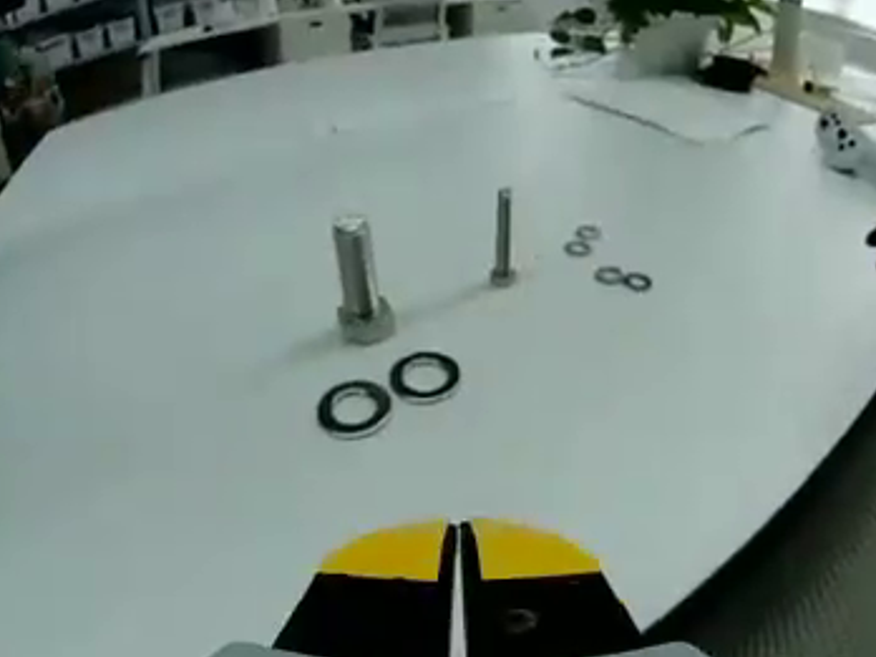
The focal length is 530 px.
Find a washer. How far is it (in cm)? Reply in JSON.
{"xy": [348, 429], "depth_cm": 23.9}
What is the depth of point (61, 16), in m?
3.468
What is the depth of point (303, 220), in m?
0.424
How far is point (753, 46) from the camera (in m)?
0.987
